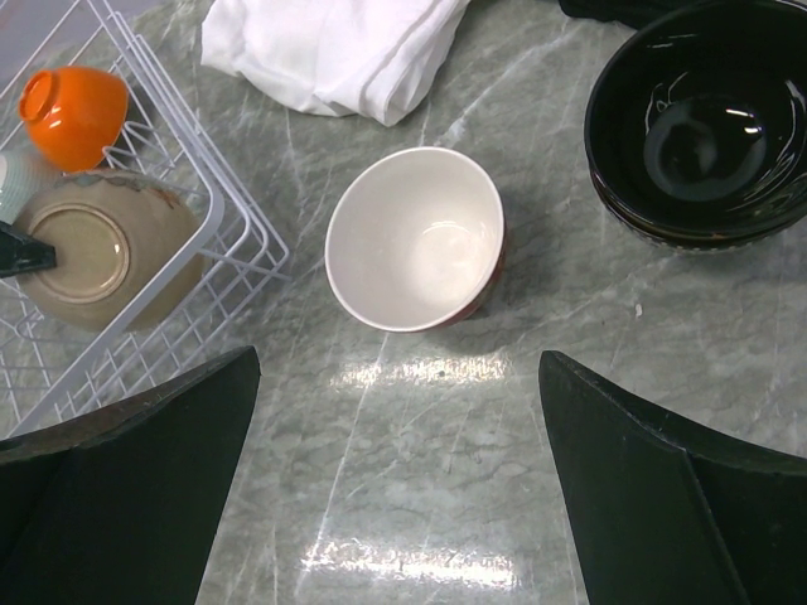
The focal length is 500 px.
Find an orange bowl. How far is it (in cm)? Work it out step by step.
Position in the image: (73, 106)
Edges: (52, 163), (88, 67)
Apparent size = √((88 - 52)² + (163 - 67)²) = 103 px
True size ≈ 10.3 cm
Depth = focal length × true size / apparent size = 500 × 10.3 / 103 = 50.0 cm
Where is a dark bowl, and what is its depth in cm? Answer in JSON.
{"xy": [696, 116], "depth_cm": 25.9}
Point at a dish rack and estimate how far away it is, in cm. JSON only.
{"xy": [105, 371], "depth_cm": 47.1}
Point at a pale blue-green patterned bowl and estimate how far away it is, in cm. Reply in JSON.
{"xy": [27, 173], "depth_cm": 51.1}
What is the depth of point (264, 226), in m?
0.43
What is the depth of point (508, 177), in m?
0.35
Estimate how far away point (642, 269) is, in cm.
29.8
